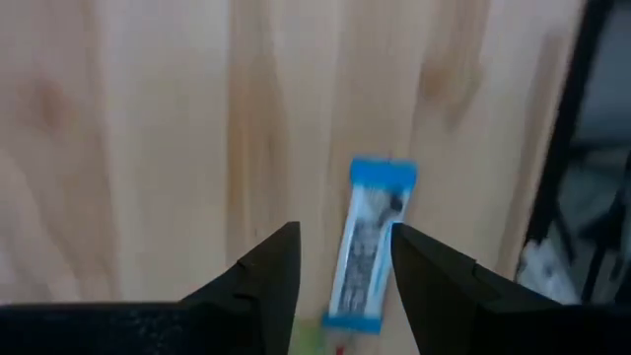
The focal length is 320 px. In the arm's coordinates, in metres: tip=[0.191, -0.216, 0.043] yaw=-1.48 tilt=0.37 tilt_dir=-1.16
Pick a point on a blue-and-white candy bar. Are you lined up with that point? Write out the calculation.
Blue-and-white candy bar: at (370, 248)
Spot straight below the gripper: (306, 199)
Offset right in the image ≈ 0.032 m
Offset up in the image ≈ -0.028 m
Image right, in the arm's axes = (cos(yaw), sin(yaw)) = (cos(-1.48), sin(-1.48)) = (0.091, -0.996)
Image up, in the arm's axes = (-sin(yaw), cos(yaw)) = (0.996, 0.091)
Move = offset right * image right + offset up * image up = 0.032 * (0.091, -0.996) + (-0.028) * (0.996, 0.091) = (-0.025, -0.034) m
New position = tip + move = (0.191, -0.216) + (-0.025, -0.034) = (0.166, -0.250) m
Length of the move = sqrt((-0.025)^2 + (-0.034)^2) = 0.042 m
Lined up (within 0.02 m)? 0.042 >= 0.02, so no
